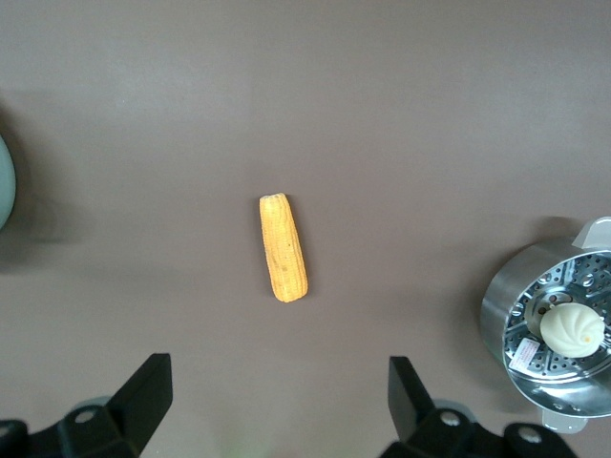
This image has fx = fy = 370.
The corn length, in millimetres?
147

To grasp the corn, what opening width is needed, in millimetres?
47

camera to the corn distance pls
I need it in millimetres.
502

